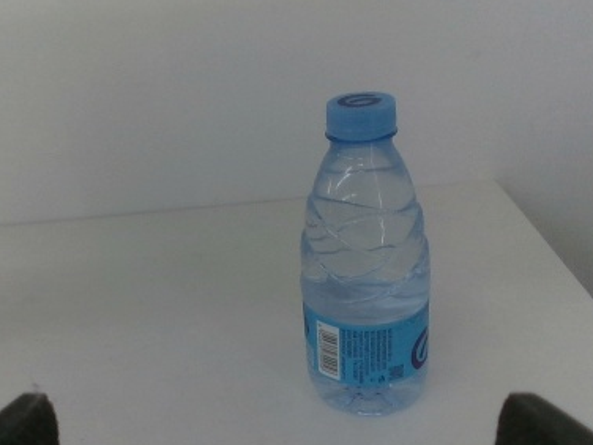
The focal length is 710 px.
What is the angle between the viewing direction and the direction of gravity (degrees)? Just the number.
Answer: 65
